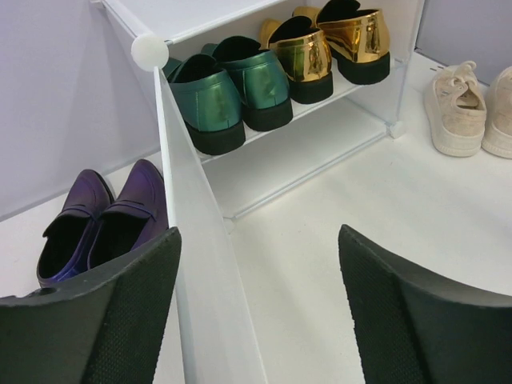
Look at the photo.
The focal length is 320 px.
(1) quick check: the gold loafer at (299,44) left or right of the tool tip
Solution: right
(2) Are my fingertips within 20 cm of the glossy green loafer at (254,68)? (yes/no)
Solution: no
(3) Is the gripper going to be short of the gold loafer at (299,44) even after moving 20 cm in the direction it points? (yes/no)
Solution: yes
